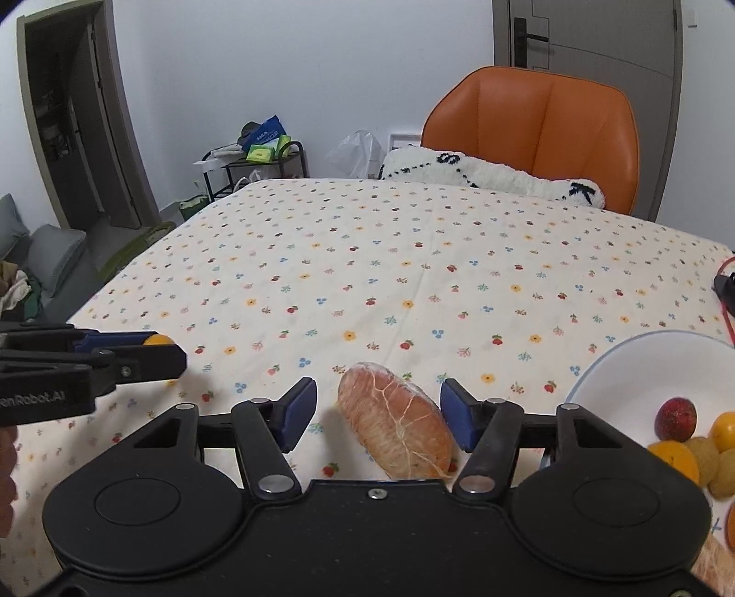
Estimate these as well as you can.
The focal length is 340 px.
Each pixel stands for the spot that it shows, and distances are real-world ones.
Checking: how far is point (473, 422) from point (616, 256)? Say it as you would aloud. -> twenty-seven centimetres
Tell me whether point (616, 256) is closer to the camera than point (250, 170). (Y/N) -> Y
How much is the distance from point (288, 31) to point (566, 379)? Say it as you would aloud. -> one hundred ninety centimetres
